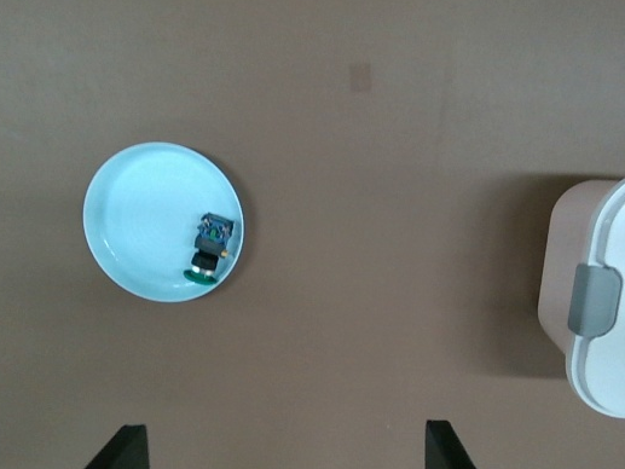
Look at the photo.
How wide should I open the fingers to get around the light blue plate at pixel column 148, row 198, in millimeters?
183 mm.
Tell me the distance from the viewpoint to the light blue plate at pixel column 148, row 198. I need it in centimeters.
54 cm.
